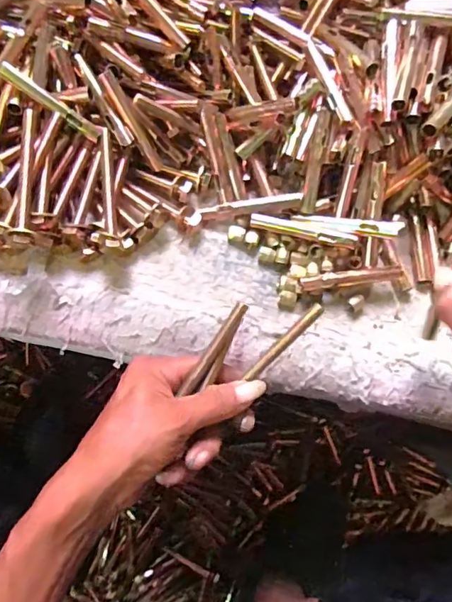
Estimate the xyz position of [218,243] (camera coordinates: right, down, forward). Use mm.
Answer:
(-7, -48, 406)

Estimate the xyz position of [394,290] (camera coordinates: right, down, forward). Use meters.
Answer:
(0.139, -0.009, 0.414)

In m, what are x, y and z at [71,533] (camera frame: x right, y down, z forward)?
(-0.093, 0.139, 0.280)

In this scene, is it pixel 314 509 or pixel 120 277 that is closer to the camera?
pixel 120 277

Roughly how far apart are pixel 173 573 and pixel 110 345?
1.516ft

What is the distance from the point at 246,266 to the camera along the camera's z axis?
0.406 meters

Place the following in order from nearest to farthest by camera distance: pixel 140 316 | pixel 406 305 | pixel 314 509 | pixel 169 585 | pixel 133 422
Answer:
pixel 133 422 → pixel 140 316 → pixel 406 305 → pixel 169 585 → pixel 314 509

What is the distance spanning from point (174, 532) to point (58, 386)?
0.285 meters

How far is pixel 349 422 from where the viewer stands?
0.805 m

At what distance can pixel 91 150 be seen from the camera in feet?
1.260

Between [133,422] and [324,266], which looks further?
[324,266]

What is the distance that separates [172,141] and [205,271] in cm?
11.6

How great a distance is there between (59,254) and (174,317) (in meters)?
0.105

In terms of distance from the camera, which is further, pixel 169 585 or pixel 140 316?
pixel 169 585

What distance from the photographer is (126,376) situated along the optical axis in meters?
0.322

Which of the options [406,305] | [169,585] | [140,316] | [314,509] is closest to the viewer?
[140,316]

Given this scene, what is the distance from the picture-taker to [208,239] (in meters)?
0.405

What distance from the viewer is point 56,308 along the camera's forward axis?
0.365 metres

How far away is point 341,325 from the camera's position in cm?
39.8

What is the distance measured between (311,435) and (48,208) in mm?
566

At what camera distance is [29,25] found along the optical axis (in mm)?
357

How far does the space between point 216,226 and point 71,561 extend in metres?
0.272

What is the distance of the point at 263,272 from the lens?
0.404 metres
